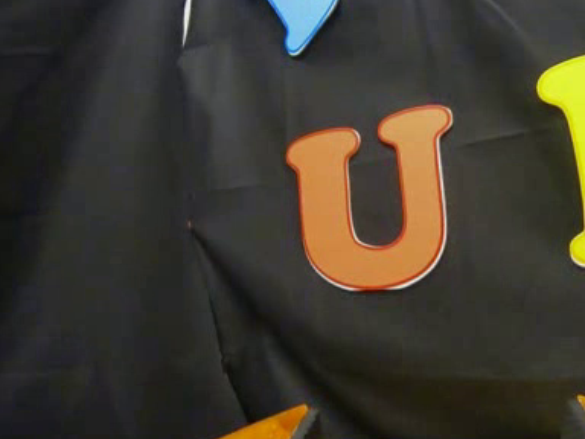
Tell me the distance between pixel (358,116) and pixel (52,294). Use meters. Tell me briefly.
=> The actual distance between pixel (358,116) and pixel (52,294) is close to 0.726 meters.
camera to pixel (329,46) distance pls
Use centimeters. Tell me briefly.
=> The range from the camera to pixel (329,46) is 80.9 centimeters.
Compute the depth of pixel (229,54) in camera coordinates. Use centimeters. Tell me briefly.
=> Pixel (229,54) appears at a camera distance of 100.4 centimeters.
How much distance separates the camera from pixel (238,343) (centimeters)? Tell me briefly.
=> Pixel (238,343) lies at roughly 98.6 centimeters from the camera.
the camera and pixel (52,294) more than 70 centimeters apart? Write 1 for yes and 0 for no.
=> 1
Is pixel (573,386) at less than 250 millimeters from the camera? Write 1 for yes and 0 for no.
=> 0
